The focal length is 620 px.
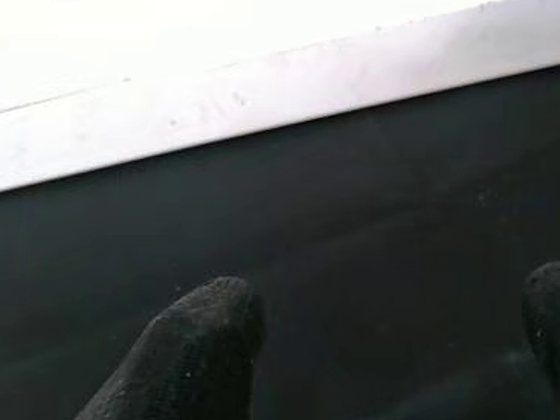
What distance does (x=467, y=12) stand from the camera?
20.7 cm

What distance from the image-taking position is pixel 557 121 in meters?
0.211

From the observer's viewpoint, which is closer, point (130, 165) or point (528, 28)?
point (528, 28)

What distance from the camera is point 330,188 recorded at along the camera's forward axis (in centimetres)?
22.0

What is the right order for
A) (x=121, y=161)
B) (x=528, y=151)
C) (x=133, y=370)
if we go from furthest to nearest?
(x=121, y=161), (x=528, y=151), (x=133, y=370)

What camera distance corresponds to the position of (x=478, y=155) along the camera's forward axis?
211 millimetres

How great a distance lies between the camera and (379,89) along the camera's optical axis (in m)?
0.227

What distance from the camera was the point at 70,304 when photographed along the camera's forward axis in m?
0.216

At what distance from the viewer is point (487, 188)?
0.199 meters

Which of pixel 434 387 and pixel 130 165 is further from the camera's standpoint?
pixel 130 165

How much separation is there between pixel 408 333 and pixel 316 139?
0.095m

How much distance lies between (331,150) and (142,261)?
3.10 inches

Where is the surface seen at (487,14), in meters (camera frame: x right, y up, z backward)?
(0.071, 0.067, -0.206)

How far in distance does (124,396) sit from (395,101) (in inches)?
7.62

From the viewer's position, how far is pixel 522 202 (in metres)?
0.192

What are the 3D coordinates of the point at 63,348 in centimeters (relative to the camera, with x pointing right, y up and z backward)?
(-6.7, -4.4, -20.3)

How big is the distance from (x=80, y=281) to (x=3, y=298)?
0.028m

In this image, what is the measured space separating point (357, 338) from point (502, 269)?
0.047m

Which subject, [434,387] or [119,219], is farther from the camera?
[119,219]

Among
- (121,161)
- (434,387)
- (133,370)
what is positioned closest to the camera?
(133,370)

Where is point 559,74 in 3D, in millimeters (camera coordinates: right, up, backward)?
(106, 52, -227)

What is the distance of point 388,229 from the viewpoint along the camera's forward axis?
199 millimetres

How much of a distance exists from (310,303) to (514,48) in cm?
11.6
